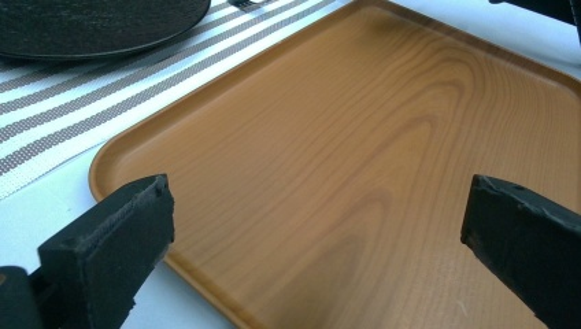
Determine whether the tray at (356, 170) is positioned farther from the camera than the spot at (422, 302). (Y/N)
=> Y.
